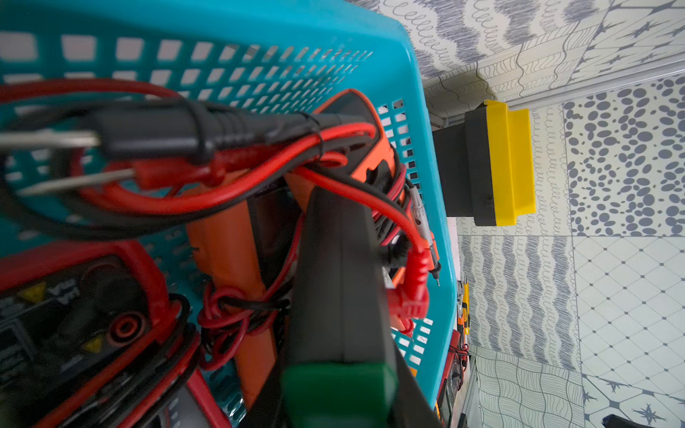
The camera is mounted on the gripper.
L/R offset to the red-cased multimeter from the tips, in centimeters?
left 7.6 cm

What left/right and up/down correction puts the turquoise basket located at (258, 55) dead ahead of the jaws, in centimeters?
left 3.4 cm and up 9.6 cm

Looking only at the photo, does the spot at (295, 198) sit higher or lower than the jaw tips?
higher

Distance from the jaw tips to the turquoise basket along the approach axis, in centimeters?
about 5.6 cm

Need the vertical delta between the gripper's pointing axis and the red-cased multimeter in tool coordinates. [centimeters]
up 3.0 cm

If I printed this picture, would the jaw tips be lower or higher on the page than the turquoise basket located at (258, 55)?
lower

